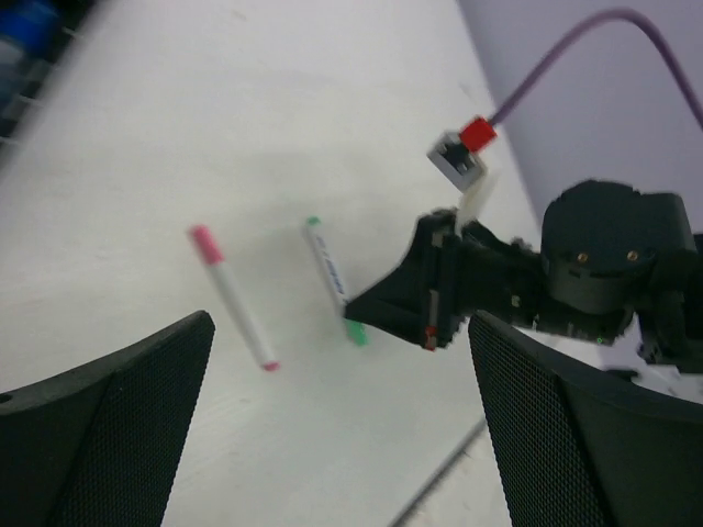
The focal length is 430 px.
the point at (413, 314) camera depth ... 34 centimeters.
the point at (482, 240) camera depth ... 32 centimeters.
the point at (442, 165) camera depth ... 29 centimeters.
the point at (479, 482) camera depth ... 47 centimeters.
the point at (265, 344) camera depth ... 33 centimeters.
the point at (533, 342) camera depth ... 11 centimeters.
